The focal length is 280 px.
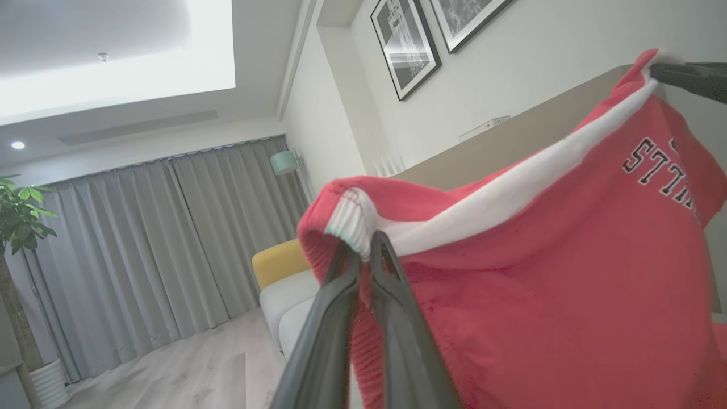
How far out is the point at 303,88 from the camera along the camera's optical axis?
8.709 feet

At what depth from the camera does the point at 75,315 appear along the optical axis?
2671 mm

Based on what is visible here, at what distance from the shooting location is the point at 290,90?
2.987 meters

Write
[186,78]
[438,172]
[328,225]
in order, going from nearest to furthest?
[328,225], [438,172], [186,78]

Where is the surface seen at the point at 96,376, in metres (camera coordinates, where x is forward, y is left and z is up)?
(2.553, 2.595, -1.565)

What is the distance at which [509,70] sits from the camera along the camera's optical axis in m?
1.200

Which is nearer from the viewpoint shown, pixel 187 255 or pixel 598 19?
pixel 598 19

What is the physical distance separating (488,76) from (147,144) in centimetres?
354.2

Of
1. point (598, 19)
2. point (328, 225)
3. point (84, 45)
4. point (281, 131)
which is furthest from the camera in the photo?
point (281, 131)

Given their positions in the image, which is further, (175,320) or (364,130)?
(175,320)

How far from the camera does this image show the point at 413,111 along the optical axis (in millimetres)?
1803

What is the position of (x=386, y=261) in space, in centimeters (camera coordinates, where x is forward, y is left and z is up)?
(9.1, -0.8, -1.5)

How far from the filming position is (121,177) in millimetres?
3001

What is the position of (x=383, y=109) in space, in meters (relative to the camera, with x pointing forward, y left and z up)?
(2.084, -0.148, 0.806)

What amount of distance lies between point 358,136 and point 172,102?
2061 mm

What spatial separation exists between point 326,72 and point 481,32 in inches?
47.15

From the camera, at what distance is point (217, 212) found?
10.978 ft

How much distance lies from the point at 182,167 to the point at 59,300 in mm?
1808

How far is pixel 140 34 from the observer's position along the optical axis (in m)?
1.929

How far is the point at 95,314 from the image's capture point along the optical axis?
8.997 feet

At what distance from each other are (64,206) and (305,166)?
100.19 inches

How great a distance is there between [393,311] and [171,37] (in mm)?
2807

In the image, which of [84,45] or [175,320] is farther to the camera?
[175,320]
